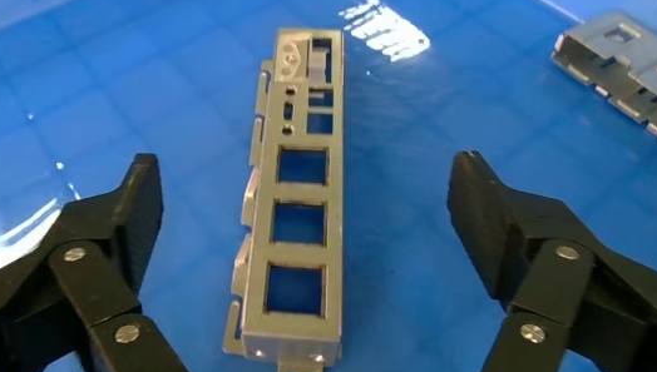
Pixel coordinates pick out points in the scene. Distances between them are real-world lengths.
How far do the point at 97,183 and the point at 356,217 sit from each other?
0.104 meters

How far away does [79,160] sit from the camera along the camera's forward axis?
0.712ft

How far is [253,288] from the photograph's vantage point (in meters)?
0.159

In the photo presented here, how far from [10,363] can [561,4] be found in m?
0.274

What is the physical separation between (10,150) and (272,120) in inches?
4.61

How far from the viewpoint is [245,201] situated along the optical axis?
0.651 feet

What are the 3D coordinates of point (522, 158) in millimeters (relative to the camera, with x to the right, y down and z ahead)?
(76, -11, 223)

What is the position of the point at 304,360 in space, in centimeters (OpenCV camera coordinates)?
(-0.8, 5.2, 16.6)

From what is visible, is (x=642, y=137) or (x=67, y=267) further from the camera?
(x=642, y=137)

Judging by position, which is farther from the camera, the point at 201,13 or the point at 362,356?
the point at 201,13

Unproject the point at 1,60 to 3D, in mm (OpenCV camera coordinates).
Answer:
(-160, -61, 248)

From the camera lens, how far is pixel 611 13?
0.250 meters

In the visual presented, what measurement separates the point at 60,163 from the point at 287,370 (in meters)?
0.127

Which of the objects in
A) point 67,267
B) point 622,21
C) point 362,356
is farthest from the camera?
point 622,21

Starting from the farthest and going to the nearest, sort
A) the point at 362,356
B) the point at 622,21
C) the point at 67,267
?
the point at 622,21 → the point at 362,356 → the point at 67,267

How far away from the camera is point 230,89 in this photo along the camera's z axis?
0.240 meters

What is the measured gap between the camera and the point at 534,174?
0.220 metres

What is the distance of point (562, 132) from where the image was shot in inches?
9.13

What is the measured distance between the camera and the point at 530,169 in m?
0.220

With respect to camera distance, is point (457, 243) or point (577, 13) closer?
point (457, 243)

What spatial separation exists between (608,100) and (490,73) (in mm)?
48

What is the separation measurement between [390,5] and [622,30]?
0.338 ft

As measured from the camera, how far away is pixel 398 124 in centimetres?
23.1
